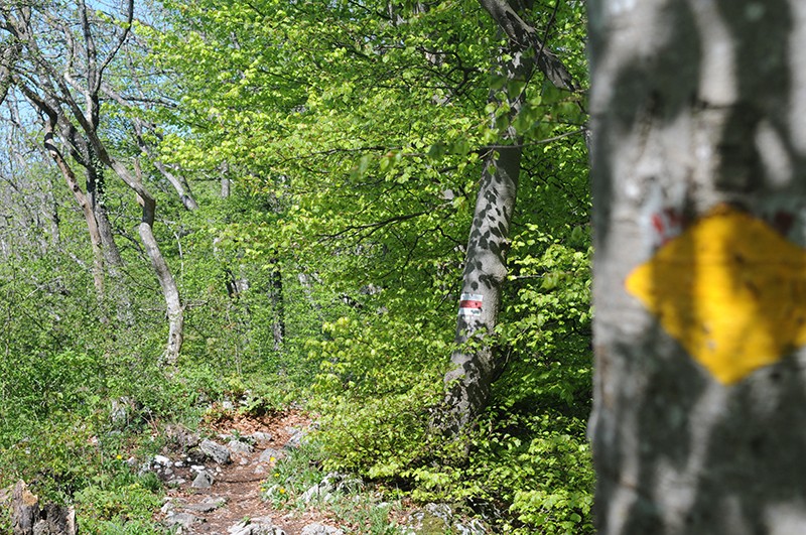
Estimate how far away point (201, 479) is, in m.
7.945
